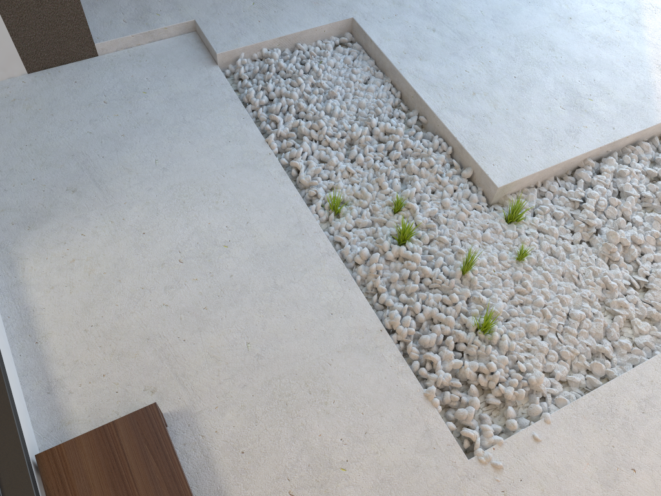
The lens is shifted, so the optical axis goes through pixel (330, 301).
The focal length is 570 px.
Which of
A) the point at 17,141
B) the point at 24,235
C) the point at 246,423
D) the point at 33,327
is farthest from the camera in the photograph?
the point at 17,141

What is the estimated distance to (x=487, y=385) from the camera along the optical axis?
6.28 ft

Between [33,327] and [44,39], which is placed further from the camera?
[44,39]

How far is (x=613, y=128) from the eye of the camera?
247 cm

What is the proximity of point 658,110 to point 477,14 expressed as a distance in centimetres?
97

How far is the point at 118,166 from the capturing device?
7.44 ft

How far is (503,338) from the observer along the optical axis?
1968mm

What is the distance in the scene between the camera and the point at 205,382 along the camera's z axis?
183 cm

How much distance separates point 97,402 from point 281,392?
573 millimetres

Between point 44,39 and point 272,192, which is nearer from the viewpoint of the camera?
point 272,192

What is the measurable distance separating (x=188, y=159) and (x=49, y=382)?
1021 mm

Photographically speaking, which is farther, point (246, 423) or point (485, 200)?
point (485, 200)

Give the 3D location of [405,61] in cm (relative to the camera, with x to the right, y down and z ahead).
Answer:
(35, -110, 262)

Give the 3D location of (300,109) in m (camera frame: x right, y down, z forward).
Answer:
(-0.13, -0.85, 2.51)

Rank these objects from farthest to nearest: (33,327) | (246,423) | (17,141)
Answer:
1. (17,141)
2. (33,327)
3. (246,423)

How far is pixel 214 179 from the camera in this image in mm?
2266

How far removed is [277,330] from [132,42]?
1.63 m

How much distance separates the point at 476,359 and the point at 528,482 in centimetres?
43

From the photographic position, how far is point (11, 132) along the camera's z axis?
233 cm

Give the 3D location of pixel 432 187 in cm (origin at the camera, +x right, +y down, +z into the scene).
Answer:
(42, -47, 233)

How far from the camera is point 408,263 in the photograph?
210cm

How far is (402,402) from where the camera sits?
184cm

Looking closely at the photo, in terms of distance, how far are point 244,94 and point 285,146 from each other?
37 centimetres
